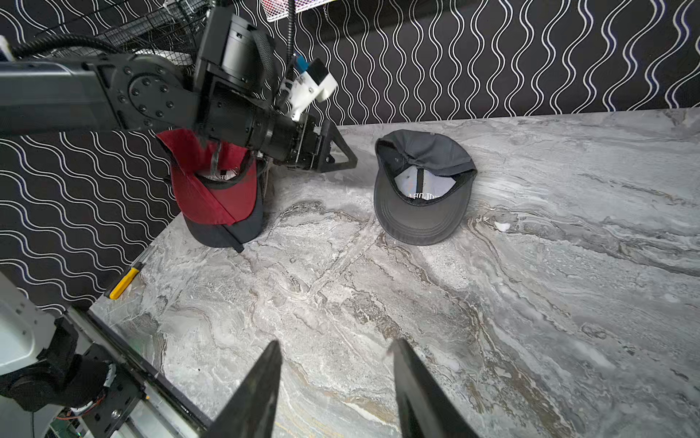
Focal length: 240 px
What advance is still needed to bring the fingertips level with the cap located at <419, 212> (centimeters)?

34.0

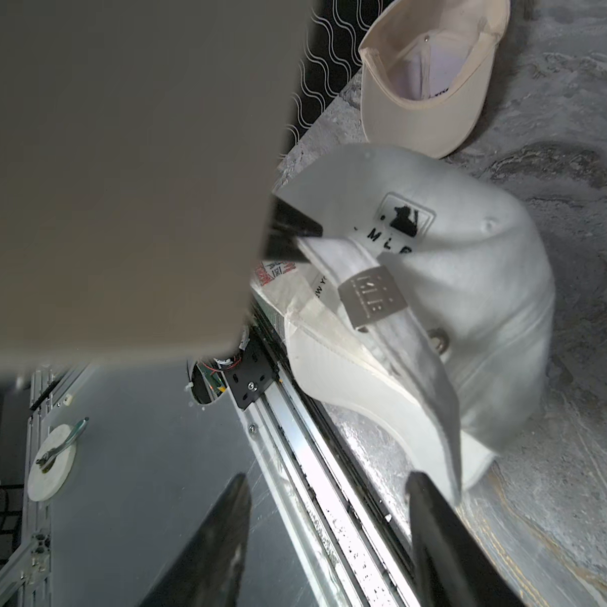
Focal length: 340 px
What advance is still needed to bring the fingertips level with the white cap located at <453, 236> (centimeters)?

9.8

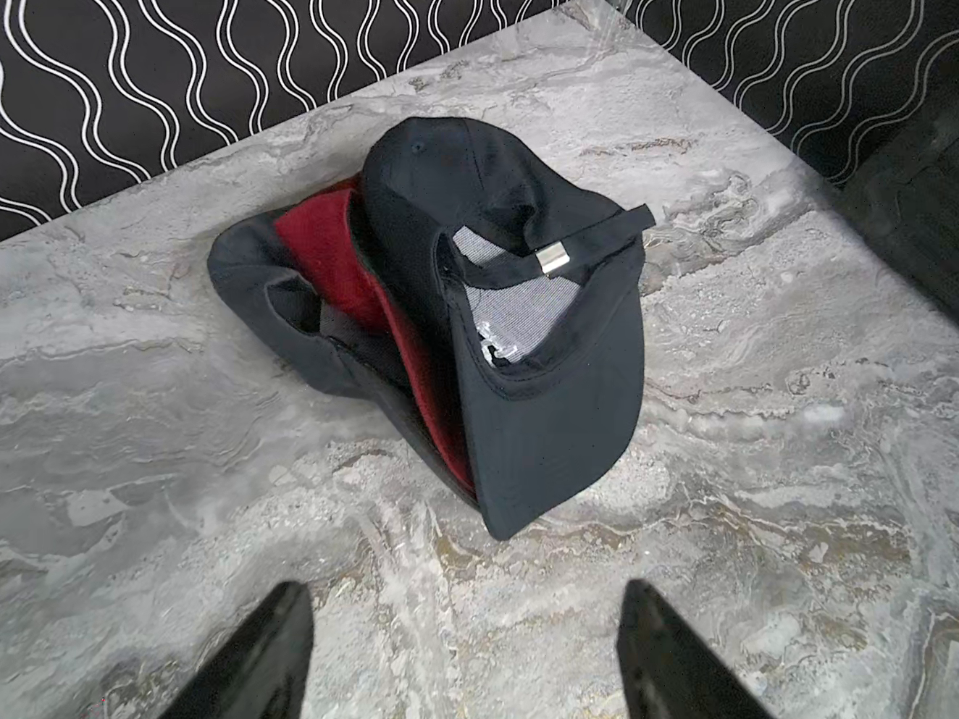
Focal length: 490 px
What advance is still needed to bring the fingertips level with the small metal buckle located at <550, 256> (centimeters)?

25.2

